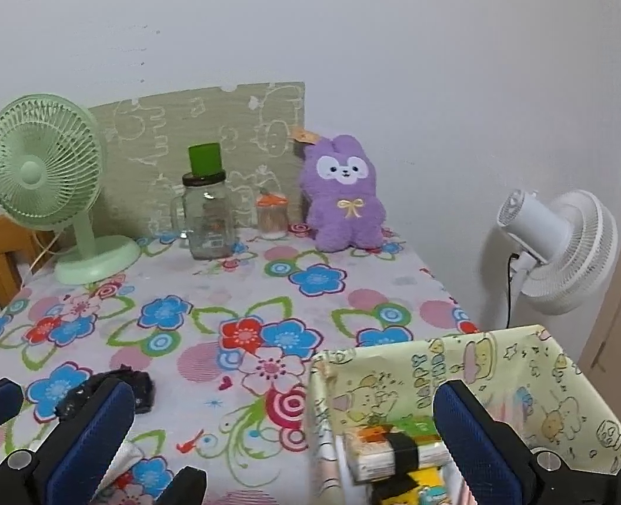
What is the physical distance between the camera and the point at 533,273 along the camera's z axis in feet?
2.242

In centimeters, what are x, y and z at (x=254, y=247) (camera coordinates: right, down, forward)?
(-9.6, -0.9, 62.6)

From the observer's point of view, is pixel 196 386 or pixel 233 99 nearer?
pixel 196 386

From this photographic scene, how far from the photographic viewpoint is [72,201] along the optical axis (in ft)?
1.463

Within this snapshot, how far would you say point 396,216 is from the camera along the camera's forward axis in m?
0.765

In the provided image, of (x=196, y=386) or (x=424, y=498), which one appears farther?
(x=196, y=386)

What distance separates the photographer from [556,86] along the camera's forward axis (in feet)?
2.218

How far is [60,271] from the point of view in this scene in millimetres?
530

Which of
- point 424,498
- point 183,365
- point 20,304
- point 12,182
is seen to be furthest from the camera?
point 20,304

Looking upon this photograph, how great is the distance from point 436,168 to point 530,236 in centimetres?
24.5

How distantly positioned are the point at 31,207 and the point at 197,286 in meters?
0.290

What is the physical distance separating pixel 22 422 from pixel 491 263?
3.228ft

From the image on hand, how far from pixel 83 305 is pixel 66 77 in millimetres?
454

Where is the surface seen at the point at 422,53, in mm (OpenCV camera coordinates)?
(230, -400, 627)

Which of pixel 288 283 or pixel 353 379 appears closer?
pixel 353 379

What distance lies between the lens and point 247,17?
1.829 feet

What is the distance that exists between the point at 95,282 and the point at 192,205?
0.688 feet

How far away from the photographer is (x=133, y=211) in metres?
0.671

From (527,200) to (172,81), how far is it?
2.334 ft

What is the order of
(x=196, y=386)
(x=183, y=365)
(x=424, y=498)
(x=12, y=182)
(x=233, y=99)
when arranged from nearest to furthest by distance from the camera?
(x=424, y=498) → (x=196, y=386) → (x=183, y=365) → (x=12, y=182) → (x=233, y=99)

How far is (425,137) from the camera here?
702 mm

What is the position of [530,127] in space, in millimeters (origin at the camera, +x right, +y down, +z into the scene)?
(528, -306, 718)

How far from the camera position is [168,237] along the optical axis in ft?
2.242
